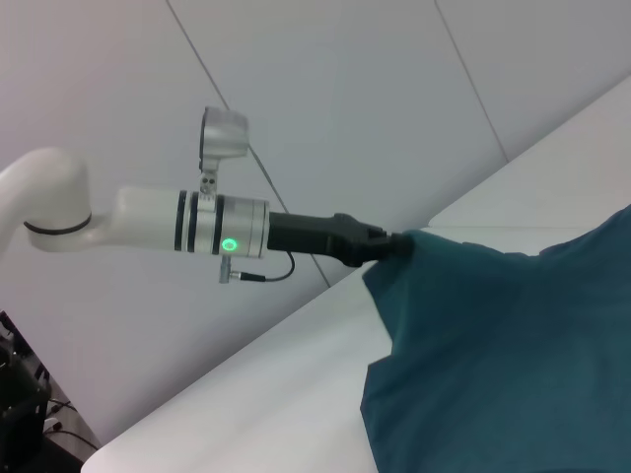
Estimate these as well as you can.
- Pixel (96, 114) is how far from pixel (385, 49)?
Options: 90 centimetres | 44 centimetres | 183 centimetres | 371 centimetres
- 44 centimetres
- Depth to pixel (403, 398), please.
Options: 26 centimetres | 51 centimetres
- 51 centimetres
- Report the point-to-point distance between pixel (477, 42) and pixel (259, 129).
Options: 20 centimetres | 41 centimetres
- 41 centimetres
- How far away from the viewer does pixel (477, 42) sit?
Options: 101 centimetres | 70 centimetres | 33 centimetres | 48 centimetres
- 101 centimetres
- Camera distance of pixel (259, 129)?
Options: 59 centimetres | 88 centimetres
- 88 centimetres
